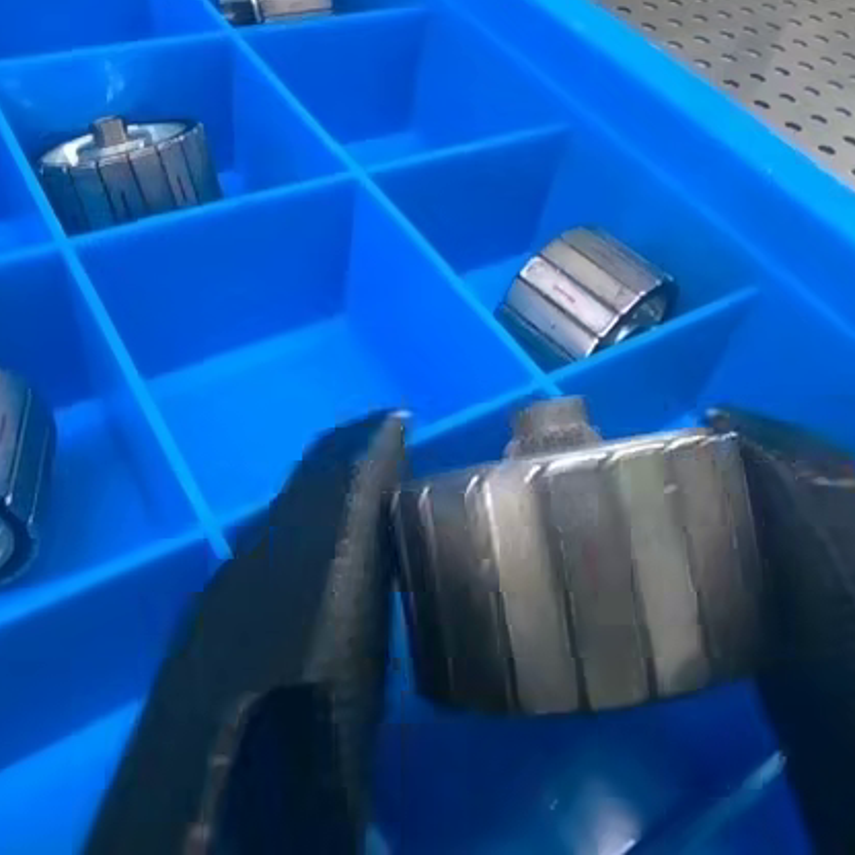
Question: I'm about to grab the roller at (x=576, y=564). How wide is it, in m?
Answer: 0.037 meters.

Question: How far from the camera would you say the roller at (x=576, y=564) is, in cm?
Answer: 7.7 centimeters.

